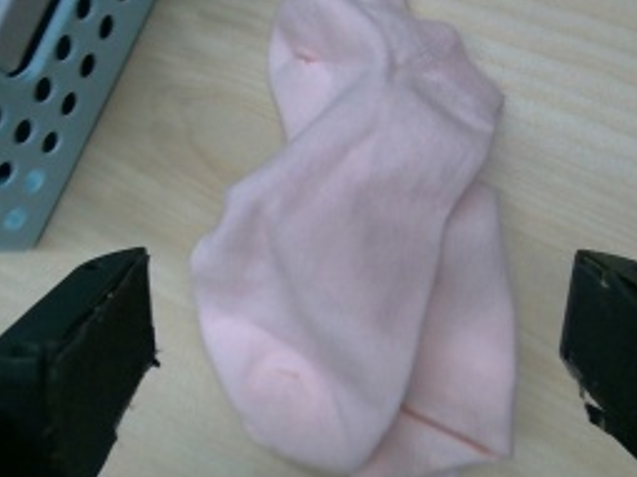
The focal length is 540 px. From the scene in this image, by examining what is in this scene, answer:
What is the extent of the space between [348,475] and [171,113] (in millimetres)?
146

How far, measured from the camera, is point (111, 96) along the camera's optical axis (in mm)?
211

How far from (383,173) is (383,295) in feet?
0.12

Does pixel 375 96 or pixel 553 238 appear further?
pixel 553 238

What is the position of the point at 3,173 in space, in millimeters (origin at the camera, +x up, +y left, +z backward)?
(22, 109, -184)

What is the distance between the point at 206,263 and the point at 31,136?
0.07 metres

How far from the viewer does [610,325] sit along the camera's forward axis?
0.273 ft

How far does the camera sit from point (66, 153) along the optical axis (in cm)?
20.0

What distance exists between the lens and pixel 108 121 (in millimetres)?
210

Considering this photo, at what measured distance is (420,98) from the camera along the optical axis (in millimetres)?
171

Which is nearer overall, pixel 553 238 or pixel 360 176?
pixel 360 176

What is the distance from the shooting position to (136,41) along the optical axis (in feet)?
0.69

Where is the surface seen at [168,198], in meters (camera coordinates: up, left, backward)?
(0.015, 0.057, -0.206)

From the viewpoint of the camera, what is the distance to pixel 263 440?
181 mm

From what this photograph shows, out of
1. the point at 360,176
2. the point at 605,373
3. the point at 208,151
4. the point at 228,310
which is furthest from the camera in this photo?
the point at 208,151

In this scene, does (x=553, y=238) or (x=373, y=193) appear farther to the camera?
(x=553, y=238)

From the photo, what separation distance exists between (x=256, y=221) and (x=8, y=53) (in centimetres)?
7.8

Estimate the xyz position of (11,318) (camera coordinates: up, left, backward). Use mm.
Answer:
(-32, 121, -210)

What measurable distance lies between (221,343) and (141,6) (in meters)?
0.13

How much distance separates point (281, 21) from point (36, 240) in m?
0.13

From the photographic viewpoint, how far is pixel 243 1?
20.8 cm

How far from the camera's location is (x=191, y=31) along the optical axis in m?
0.21

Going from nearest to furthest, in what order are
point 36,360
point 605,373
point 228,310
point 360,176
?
point 36,360, point 605,373, point 360,176, point 228,310
